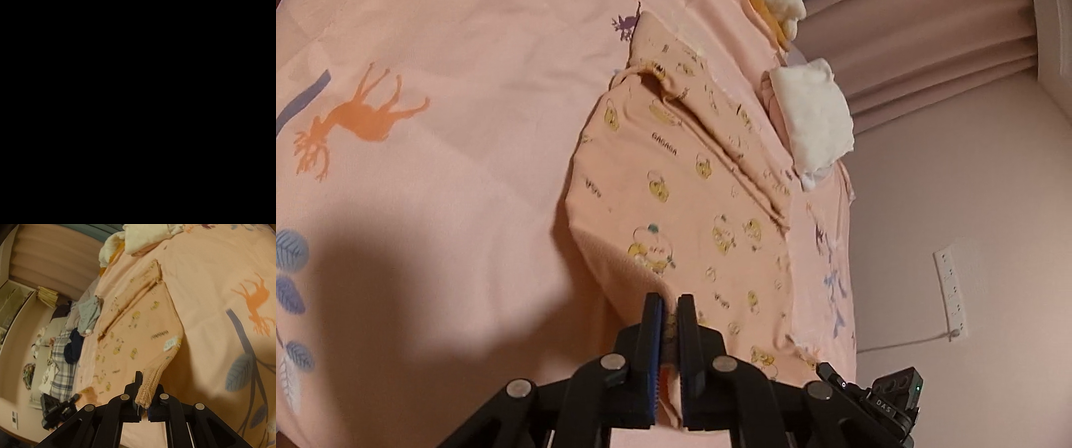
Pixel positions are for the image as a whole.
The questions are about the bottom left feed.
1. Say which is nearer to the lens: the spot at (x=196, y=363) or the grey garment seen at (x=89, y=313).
spot at (x=196, y=363)
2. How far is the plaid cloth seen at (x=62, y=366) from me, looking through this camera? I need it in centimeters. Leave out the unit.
79.7
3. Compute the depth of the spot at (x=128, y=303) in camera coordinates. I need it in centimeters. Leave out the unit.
33.5
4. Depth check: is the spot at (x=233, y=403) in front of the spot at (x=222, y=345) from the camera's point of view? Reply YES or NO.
YES
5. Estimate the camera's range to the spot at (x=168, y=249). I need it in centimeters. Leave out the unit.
28.5
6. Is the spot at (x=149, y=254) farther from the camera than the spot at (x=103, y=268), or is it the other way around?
spot at (x=103, y=268)
